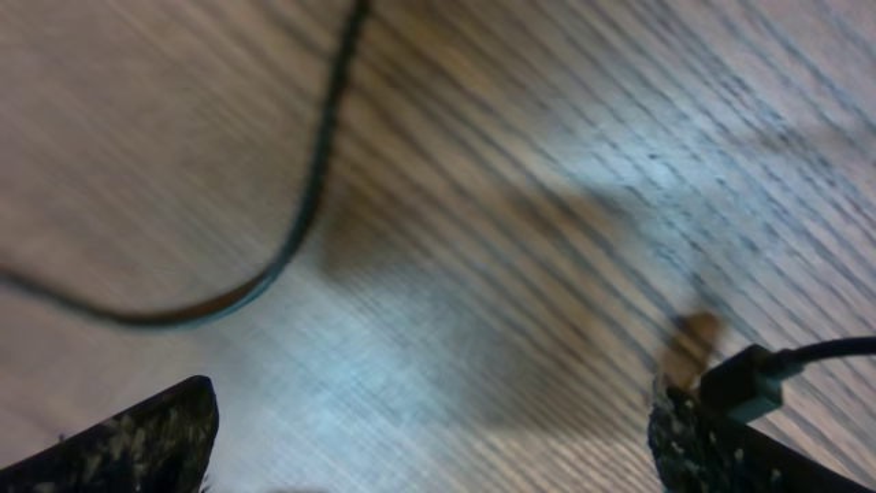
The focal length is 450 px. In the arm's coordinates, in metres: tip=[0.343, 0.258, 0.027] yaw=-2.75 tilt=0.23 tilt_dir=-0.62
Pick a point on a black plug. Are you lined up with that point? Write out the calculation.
Black plug: pixel (746, 384)
Spot straight below the gripper: (449, 339)
Error right in the image: about 0.071 m
Error up in the image: about 0.001 m
Image right, in the arm's axes = (cos(yaw), sin(yaw)) = (cos(-2.75), sin(-2.75)) = (-0.924, -0.382)
Image up, in the arm's axes = (-sin(yaw), cos(yaw)) = (0.382, -0.924)
Move = error right * image right + error up * image up = 0.071 * (-0.924, -0.382) + 0.001 * (0.382, -0.924) = (-0.065, -0.028) m
New position = tip + move = (0.343, 0.258) + (-0.065, -0.028) = (0.278, 0.230) m
Length of the move = sqrt((-0.065)^2 + (-0.028)^2) = 0.071 m
Lined up (within 0.02 m)? 0.071 >= 0.02, so no
